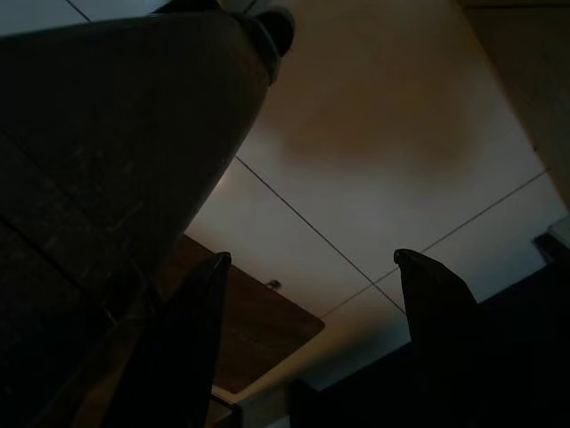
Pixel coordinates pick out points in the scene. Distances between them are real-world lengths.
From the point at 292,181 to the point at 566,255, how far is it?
1.804 ft

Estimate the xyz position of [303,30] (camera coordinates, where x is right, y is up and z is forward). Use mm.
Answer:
(24, 251, 531)

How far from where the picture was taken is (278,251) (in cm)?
72.8

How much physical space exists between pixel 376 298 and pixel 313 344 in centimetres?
20.1

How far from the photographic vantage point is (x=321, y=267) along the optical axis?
0.756m

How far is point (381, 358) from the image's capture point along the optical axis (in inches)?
35.48

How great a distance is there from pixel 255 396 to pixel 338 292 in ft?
1.366

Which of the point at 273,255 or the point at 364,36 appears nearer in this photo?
the point at 364,36

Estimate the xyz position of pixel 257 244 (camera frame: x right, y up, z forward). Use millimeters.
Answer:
(-58, -87, 716)

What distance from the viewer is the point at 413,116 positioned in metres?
0.599

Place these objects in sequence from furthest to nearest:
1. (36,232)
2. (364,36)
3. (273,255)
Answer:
(273,255) → (364,36) → (36,232)

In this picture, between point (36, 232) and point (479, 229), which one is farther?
point (479, 229)

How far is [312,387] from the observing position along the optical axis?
95.0cm

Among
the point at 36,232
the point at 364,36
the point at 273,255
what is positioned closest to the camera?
the point at 36,232

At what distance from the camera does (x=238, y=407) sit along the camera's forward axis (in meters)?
0.976

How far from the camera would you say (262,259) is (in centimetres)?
73.6

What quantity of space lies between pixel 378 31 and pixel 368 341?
69.4cm

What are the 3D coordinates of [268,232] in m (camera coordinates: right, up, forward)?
(-0.036, -0.061, 0.703)

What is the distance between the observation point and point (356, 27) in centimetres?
53.1

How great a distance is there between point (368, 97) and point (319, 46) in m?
0.112

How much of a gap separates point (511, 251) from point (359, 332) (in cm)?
38.4

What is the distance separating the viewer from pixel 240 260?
2.409ft
